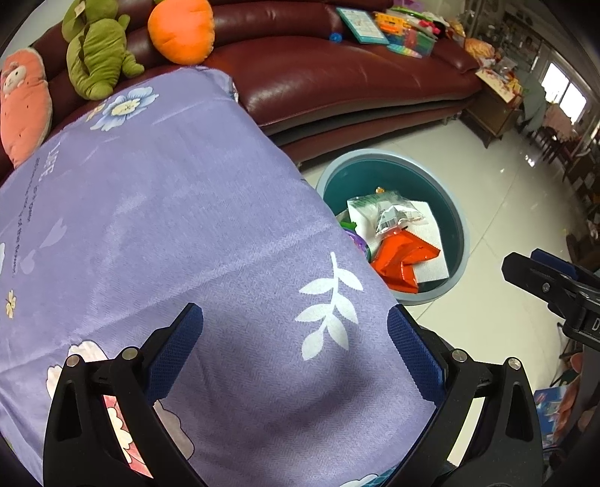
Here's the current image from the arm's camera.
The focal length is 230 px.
Estimate the camera's range to pixel (105, 168). In meters, please. Just the number.
Answer: 0.200
Estimate the camera's range to the round blue-green bin seen at (459, 225). In meters, please. Just the number.
Answer: 0.278
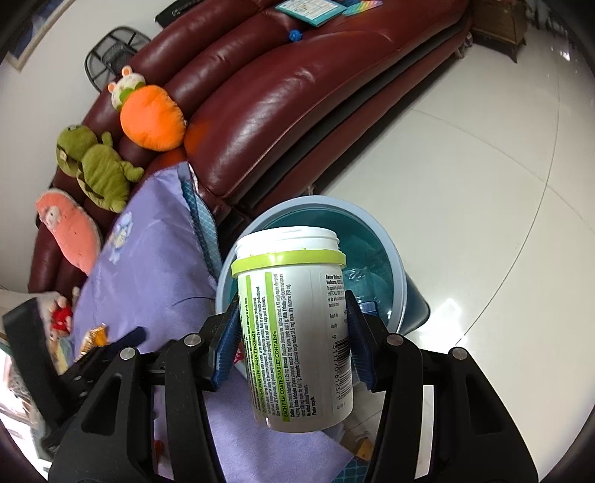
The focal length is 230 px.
Estimate the camera's range to the white pill jar seen at (298, 331). In meters, please. Just the number.
Answer: 0.086
Estimate the camera's range to pixel (322, 215). In meters, please. Just the number.
Answer: 0.282
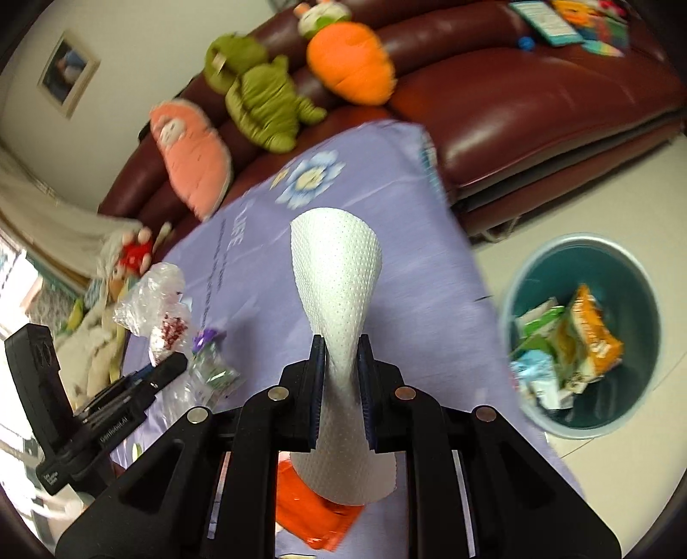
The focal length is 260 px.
Estimate the camera's range to the worktop seen at (408, 267). In meters, please. Just the number.
Answer: 0.260
Estimate the camera's range to the white paper towel seen at (337, 275). In meters, please. Just the number.
Answer: 0.126
